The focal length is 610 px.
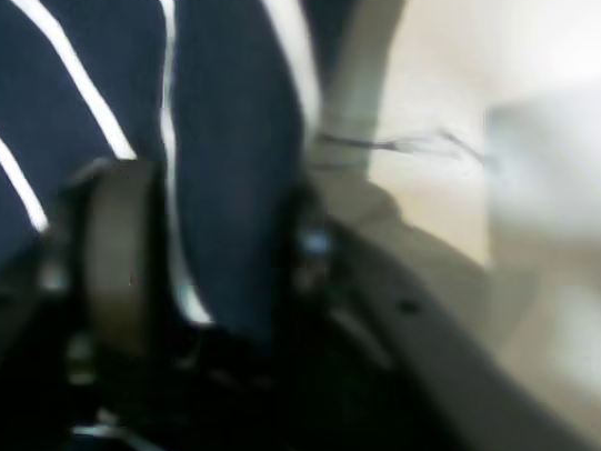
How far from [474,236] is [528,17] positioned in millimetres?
35

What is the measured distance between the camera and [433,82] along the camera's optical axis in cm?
10.4

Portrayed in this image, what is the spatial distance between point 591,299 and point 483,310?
0.055 ft

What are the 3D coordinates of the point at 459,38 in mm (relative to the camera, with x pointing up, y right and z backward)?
(29, 24, -101)

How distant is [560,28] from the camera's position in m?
0.098

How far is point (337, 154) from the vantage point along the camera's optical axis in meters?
0.101

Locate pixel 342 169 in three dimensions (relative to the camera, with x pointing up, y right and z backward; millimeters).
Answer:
(9, 6, -102)

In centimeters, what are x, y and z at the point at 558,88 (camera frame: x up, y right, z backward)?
(2.0, 3.8, -10.1)

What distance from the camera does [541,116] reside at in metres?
0.102

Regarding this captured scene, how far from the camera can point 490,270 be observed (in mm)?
111

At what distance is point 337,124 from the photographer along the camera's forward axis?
100mm

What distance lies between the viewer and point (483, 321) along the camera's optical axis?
112 mm

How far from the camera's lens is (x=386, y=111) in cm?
10.0

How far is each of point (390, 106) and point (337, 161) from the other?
12 mm

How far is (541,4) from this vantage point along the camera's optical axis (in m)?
0.098
